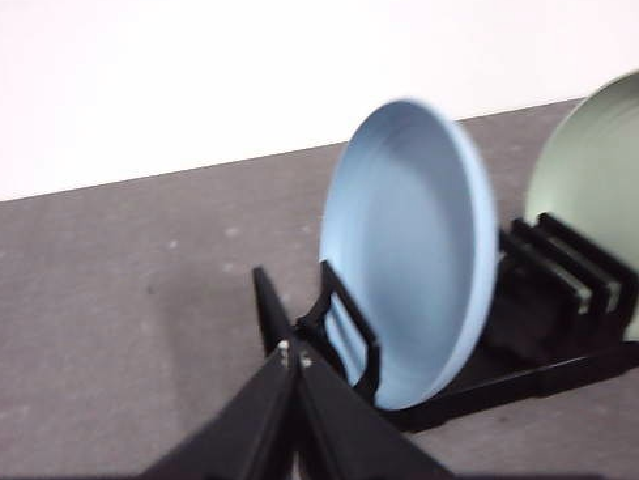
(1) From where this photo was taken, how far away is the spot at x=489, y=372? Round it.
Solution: 41 cm
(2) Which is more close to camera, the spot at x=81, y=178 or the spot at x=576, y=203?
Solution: the spot at x=576, y=203
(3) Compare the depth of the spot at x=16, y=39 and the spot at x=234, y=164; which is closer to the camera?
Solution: the spot at x=16, y=39
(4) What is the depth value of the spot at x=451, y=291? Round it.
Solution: 35 cm
